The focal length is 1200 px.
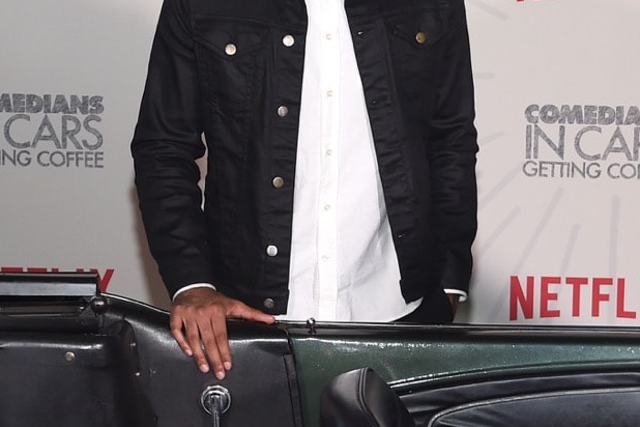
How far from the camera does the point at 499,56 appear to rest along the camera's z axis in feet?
12.1

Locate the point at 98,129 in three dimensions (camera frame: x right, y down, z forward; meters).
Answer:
(-0.69, -0.27, 3.78)

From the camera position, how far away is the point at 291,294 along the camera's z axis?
2.57 m

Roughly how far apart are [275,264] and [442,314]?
380mm

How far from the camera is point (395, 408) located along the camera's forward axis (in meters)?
1.69

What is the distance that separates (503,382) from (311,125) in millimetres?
748

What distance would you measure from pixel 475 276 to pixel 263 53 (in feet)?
5.02

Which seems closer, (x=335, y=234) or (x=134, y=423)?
(x=134, y=423)

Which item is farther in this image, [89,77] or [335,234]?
[89,77]

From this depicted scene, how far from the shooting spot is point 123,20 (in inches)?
146

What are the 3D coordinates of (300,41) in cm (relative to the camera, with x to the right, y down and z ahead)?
(-4, -36, 250)

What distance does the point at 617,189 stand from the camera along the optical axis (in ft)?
12.2

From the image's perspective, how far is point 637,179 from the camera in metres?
3.71

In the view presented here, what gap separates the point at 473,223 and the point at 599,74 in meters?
1.26

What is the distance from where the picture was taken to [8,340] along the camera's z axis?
6.51ft

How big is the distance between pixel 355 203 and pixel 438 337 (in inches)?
20.9

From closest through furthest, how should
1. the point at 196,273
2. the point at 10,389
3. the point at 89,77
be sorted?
the point at 10,389 → the point at 196,273 → the point at 89,77

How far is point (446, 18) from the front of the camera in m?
2.60

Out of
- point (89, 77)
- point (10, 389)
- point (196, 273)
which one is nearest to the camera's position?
point (10, 389)

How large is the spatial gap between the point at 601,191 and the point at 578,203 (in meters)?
0.08

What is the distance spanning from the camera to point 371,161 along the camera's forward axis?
2.52 meters

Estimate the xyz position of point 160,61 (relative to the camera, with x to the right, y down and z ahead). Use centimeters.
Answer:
(-34, -32, 254)

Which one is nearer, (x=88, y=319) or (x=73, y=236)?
(x=88, y=319)
